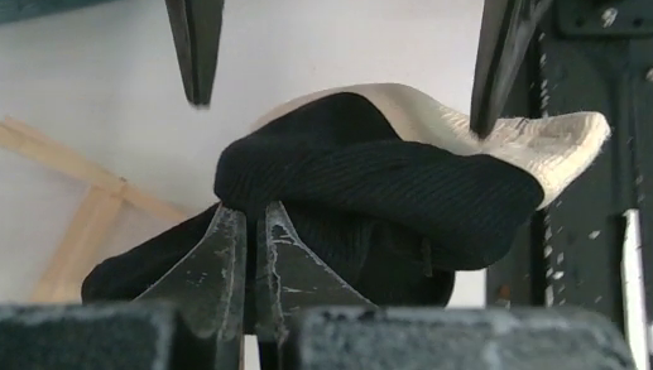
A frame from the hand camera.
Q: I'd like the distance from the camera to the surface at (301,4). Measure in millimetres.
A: 480 millimetres
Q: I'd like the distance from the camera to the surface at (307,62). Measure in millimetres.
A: 468 millimetres
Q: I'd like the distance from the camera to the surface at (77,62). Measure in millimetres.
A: 496 millimetres
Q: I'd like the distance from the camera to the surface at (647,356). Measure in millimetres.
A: 391 millimetres
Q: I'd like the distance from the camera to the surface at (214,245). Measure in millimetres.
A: 104 millimetres
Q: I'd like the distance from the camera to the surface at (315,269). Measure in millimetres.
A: 95 millimetres
